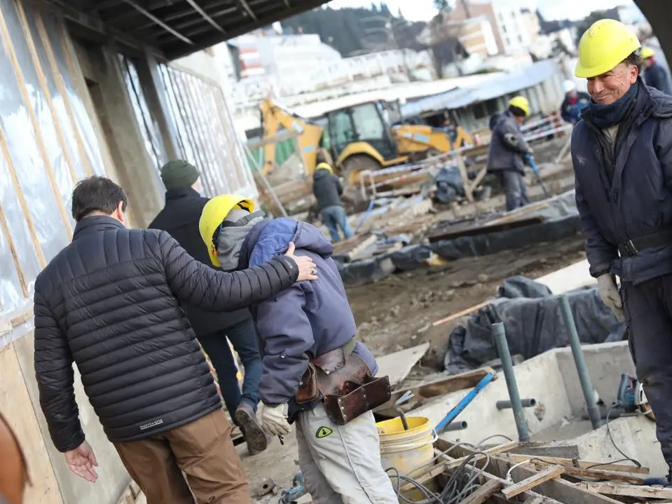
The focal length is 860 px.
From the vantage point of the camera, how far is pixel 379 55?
6179 centimetres

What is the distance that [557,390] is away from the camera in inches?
241

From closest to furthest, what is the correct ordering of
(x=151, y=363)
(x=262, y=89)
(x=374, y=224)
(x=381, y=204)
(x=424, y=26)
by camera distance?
1. (x=151, y=363)
2. (x=374, y=224)
3. (x=381, y=204)
4. (x=262, y=89)
5. (x=424, y=26)

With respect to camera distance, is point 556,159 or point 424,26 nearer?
point 556,159

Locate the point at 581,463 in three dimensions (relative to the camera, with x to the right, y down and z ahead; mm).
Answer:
(1194, 1027, 4175)

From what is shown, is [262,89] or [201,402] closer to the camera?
[201,402]

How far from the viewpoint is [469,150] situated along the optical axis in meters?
23.9

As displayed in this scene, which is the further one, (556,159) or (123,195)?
(556,159)

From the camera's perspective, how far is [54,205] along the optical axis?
5.94 meters

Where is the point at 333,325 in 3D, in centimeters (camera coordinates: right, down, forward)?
(-1, 32, 369)

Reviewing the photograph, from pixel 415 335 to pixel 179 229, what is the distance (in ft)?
12.6

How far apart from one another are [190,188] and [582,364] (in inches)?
113

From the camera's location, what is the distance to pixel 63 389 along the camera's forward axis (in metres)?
3.65

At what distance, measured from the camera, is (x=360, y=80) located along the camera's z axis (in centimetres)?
5566

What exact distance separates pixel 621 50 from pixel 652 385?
1.55 metres

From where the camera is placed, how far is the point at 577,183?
4.13 meters

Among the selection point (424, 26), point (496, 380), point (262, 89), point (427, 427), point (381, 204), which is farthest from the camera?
point (424, 26)

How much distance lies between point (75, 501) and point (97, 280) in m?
1.64

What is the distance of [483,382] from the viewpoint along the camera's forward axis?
5.49m

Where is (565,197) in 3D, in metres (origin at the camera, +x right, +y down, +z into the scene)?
(3.39, -0.81, 12.71)

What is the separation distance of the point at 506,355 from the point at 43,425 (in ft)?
8.44

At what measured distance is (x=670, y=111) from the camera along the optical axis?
370 cm

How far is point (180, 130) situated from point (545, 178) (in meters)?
10.2
